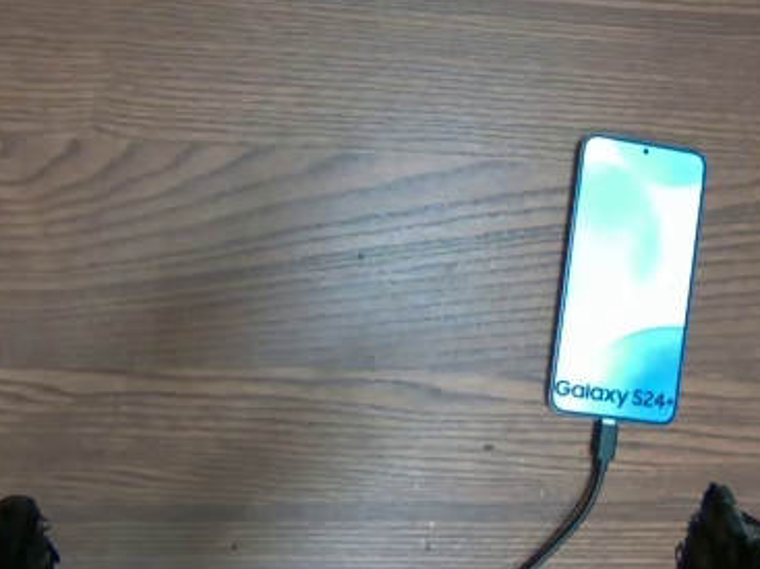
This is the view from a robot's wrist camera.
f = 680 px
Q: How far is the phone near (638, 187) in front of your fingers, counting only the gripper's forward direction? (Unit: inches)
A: Approx. 11.9 in.
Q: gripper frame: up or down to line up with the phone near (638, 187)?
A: Down.
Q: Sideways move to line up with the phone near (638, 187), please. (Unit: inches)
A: Right by 5.9 in.
